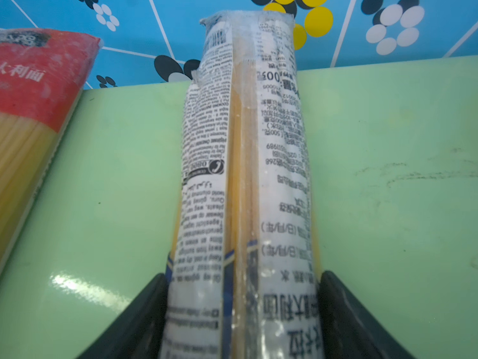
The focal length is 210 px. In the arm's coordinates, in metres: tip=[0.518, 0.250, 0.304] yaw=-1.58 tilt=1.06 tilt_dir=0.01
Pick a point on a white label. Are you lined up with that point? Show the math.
White label: pixel (291, 331)
Where the gripper would land if lowered vertically: (239, 285)
Error right in the image ≈ 0.017 m
Error up in the image ≈ -0.014 m
Image right, in the arm's axes = (cos(yaw), sin(yaw)) = (cos(-1.58), sin(-1.58)) = (-0.009, -1.000)
Image up, in the arm's axes = (-sin(yaw), cos(yaw)) = (1.000, -0.009)
Move = error right · image right + error up · image up = 0.017 · (-0.009, -1.000) + (-0.014) · (1.000, -0.009) = (-0.014, -0.017) m
Target = tip + move = (0.518, 0.250) + (-0.014, -0.017) = (0.504, 0.233) m
Distance to move = √((-0.014)² + (-0.017)²) = 0.022 m
Lined up (within 0.02 m)? 0.022 ≥ 0.02, so no
